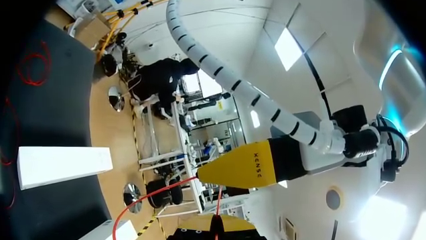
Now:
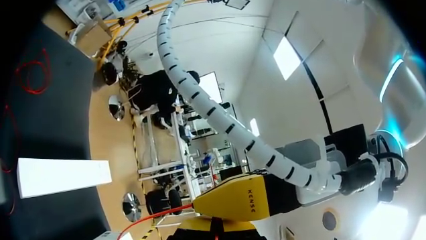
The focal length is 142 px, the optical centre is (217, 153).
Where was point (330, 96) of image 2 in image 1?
[331, 88]
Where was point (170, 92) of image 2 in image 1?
[171, 81]
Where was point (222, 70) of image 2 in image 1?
[223, 60]
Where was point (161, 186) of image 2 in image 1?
[161, 176]
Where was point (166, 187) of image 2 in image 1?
[166, 177]
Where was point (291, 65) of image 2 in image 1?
[293, 56]
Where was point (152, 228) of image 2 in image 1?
[153, 219]
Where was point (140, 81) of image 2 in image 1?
[140, 71]
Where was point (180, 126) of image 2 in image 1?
[180, 115]
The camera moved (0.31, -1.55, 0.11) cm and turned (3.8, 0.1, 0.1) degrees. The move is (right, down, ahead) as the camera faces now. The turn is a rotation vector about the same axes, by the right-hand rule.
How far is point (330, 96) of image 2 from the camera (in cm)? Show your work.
In image 1: (331, 88)
Lens distortion: too large to triangulate
Depth ≈ 118.6 cm
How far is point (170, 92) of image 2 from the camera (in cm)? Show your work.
In image 1: (171, 81)
Lens distortion: too large to triangulate
Depth ≈ 131.2 cm
